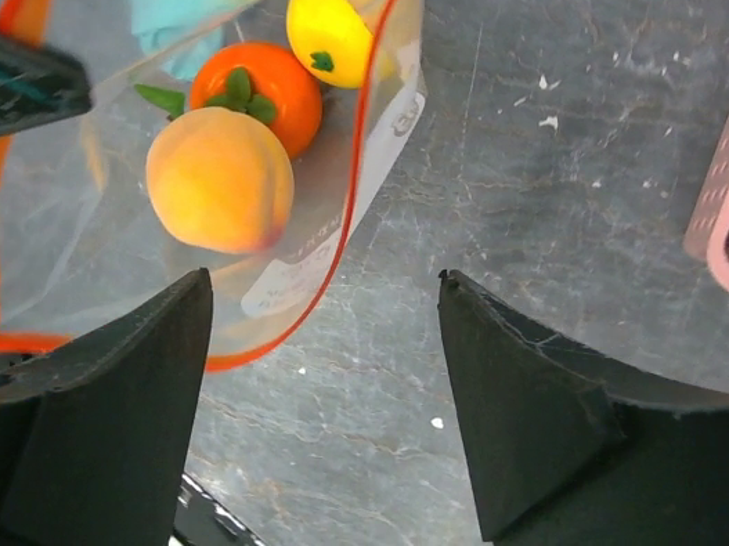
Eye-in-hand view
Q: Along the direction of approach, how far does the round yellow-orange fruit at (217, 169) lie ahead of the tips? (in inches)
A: 4.3 inches
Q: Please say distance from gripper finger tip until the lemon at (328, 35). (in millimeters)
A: 192 millimeters
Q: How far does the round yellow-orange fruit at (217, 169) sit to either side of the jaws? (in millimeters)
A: Left by 54 millimeters
